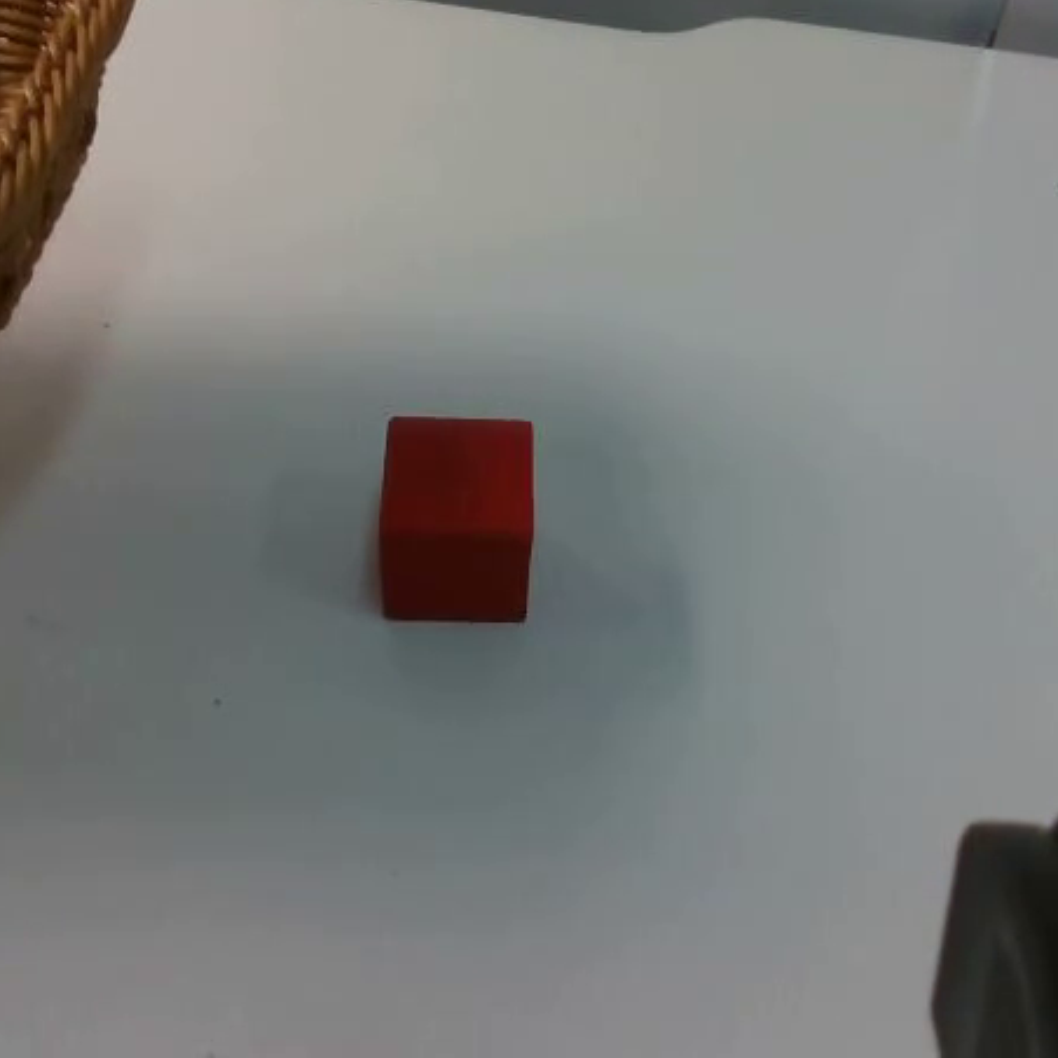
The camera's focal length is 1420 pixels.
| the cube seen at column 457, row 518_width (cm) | 5 |
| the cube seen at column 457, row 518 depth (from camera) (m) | 0.45 |
